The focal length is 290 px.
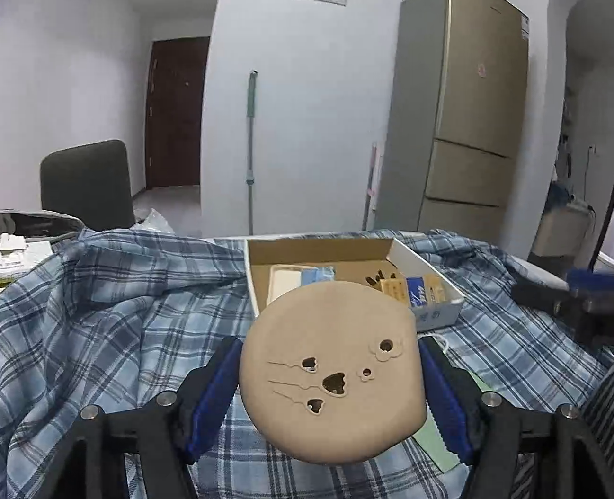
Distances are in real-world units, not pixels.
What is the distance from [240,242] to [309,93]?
3.683 ft

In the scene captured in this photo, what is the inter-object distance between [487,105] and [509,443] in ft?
4.394

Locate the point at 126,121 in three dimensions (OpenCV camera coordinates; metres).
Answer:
(-2.165, -1.533, 2.733)

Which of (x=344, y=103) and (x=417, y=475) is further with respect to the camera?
(x=344, y=103)

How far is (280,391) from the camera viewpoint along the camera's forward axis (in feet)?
0.294

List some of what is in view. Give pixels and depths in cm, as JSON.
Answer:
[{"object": "plaid cloth", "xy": [107, 323], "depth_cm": 23.2}]

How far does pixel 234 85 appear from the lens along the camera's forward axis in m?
1.214

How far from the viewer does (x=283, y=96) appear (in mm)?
1282

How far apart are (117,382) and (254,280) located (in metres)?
0.224

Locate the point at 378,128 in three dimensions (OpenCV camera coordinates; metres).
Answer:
(0.371, -0.654, 1.429)

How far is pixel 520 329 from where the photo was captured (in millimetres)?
310

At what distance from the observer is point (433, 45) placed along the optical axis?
922 mm

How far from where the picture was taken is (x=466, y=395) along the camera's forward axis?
6.7cm

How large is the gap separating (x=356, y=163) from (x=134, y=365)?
4.782 feet

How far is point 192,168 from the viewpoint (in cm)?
372.0

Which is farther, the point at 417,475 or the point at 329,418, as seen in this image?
the point at 417,475

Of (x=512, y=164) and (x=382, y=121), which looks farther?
(x=382, y=121)

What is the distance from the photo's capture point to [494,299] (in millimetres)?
383
